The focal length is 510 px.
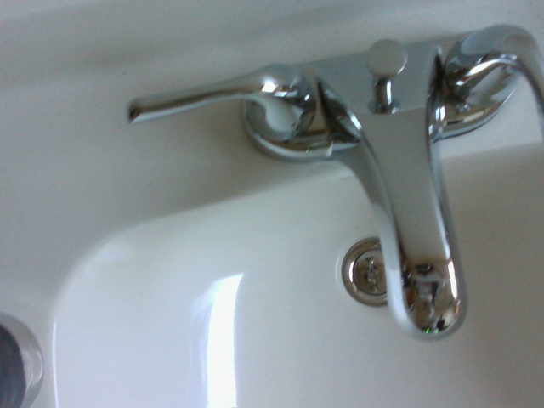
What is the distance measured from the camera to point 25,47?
28.8 centimetres

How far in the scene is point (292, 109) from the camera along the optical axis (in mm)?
254

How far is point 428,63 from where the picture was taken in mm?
261

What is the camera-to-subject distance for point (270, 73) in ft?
0.774

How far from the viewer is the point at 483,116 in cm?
27.8

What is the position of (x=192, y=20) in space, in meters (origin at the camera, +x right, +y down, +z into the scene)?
(-0.044, -0.098, 0.284)

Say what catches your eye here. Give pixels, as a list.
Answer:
- spout (411, 254)

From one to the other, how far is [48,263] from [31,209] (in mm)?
31

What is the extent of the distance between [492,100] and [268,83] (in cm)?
12.2

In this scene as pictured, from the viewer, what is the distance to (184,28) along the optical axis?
0.286m

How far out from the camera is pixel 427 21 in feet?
0.917

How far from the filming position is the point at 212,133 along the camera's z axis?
0.285m

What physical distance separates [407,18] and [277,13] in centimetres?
7.0

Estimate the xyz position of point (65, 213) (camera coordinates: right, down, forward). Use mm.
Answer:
(-115, 8, 288)

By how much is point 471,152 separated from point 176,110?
163mm
